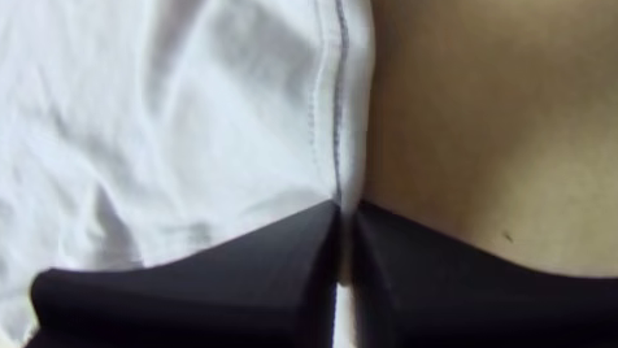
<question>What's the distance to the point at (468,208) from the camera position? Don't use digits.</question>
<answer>Thirteen centimetres</answer>
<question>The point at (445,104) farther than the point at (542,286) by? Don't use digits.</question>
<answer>Eight centimetres</answer>
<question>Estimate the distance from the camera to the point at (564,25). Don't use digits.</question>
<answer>Eleven centimetres</answer>
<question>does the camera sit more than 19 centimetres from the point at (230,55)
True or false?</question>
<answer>False</answer>
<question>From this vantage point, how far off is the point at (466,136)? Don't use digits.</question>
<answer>Thirteen centimetres</answer>
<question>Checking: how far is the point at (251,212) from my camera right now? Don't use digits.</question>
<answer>Sixteen centimetres</answer>
